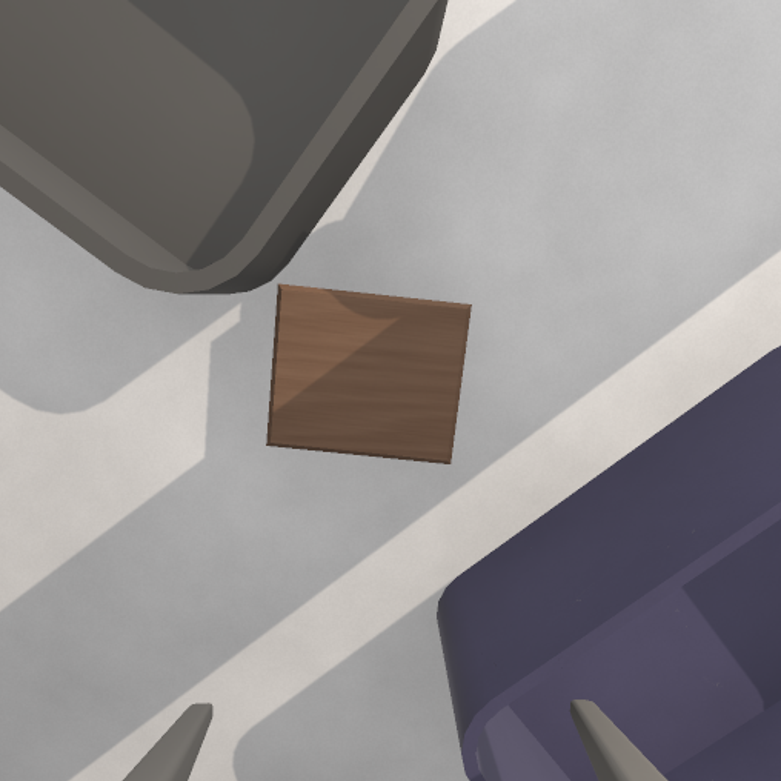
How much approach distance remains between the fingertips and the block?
Approx. 31 mm.
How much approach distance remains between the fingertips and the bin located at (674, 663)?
Approx. 58 mm.
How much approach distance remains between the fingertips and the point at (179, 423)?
Approx. 56 mm.
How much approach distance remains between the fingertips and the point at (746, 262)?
Approx. 55 mm.
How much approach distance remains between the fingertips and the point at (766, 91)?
Approx. 53 mm.
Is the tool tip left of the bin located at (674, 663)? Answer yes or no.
yes
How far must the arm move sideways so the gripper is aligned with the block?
Something like 7 mm to the left.
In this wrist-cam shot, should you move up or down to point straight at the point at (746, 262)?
Should be up.
